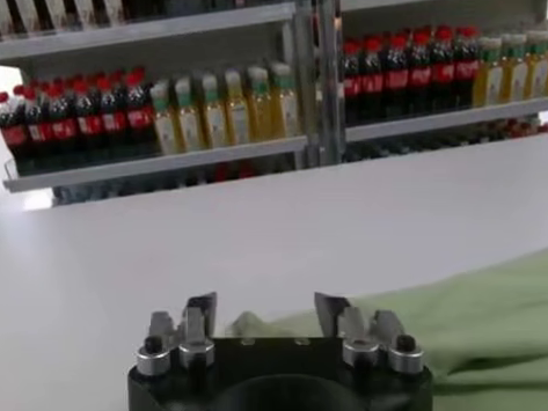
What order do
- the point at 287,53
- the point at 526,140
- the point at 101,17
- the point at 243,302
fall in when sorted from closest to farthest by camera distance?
the point at 243,302, the point at 526,140, the point at 101,17, the point at 287,53

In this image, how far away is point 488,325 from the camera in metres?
0.264

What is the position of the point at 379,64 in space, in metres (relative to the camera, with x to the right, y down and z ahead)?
(0.299, -0.404, 1.124)

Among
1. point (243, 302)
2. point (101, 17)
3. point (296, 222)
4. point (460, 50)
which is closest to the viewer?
point (243, 302)

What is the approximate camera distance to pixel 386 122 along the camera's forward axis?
115.9 centimetres

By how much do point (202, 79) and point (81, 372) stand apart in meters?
0.987

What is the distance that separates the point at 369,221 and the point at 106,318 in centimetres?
29.0

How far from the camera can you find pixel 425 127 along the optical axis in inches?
46.81

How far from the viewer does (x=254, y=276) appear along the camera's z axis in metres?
0.358

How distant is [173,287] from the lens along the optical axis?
13.82 inches

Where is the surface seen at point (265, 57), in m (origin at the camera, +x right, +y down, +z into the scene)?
(-0.032, -0.540, 1.403)

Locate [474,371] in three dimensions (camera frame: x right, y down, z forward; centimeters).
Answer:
(11.8, 9.8, 23.3)

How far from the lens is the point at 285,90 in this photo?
110.2 cm

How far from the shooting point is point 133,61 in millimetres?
1304

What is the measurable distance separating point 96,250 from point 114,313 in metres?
0.134

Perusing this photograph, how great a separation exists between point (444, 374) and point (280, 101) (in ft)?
3.158

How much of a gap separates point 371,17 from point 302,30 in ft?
1.565

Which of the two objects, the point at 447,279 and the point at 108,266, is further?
the point at 108,266

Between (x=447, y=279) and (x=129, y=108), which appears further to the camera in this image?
(x=129, y=108)

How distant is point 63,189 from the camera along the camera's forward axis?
1313 mm

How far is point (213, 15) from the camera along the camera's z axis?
99.4 cm

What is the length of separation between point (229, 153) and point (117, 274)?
76.3 centimetres

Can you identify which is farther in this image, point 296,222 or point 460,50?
point 460,50
